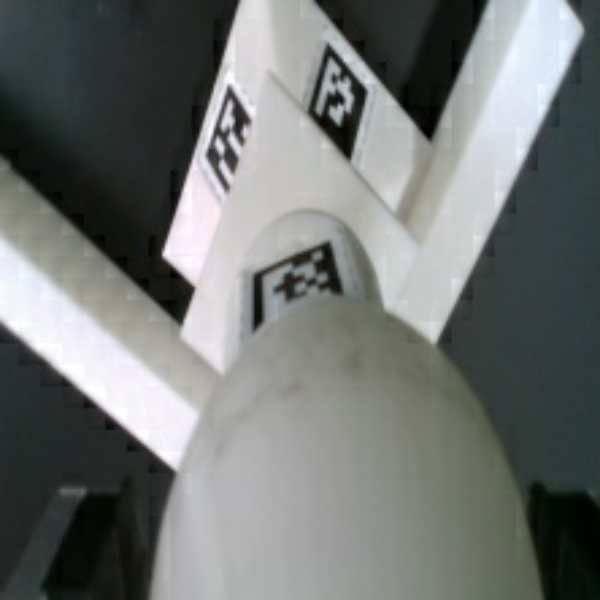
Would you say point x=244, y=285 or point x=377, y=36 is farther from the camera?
Point x=377, y=36.
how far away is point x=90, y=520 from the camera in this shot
7.6 cm.
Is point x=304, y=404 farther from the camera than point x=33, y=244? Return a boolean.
False
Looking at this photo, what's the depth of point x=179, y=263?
18.8 cm.
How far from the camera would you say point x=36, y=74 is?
18.1 cm.
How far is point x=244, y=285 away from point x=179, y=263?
10.6 cm.
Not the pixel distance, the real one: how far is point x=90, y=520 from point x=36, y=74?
14.8 cm.
